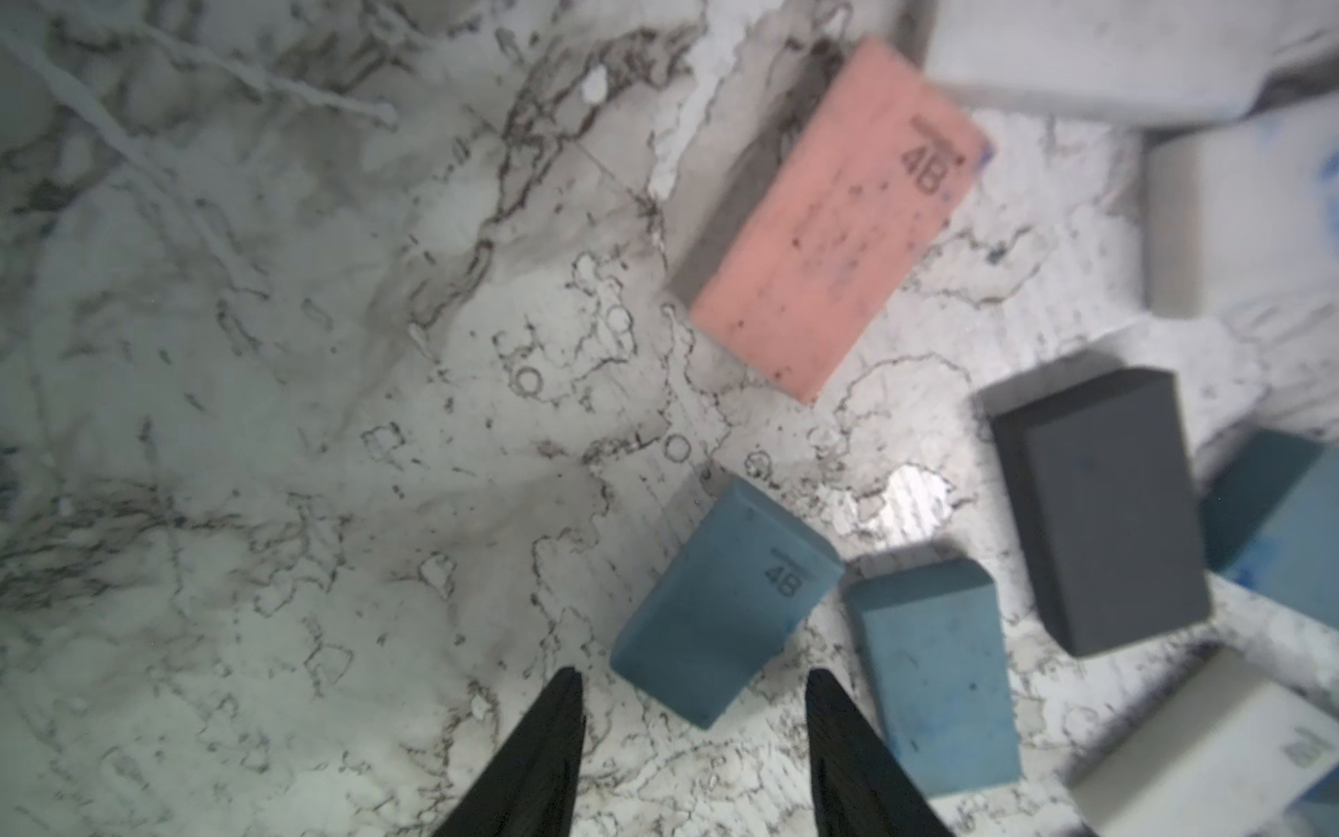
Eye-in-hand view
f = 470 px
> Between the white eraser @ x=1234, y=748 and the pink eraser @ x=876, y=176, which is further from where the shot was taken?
The white eraser
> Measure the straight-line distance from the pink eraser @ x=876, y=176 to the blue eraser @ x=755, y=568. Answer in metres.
0.062 m
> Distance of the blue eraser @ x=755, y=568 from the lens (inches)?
3.3 in
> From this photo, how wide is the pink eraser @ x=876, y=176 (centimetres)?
2.3 cm
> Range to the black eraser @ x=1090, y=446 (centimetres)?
7.5 cm
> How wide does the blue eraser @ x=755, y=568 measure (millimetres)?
26 mm
